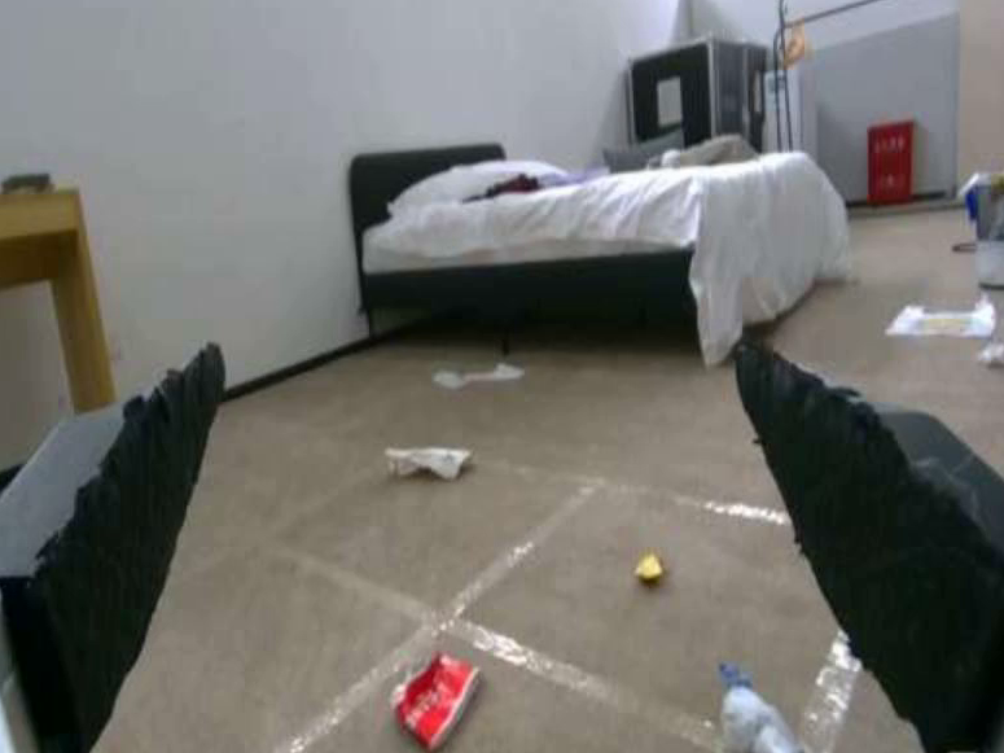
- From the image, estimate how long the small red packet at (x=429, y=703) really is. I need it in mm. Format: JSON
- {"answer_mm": 137}
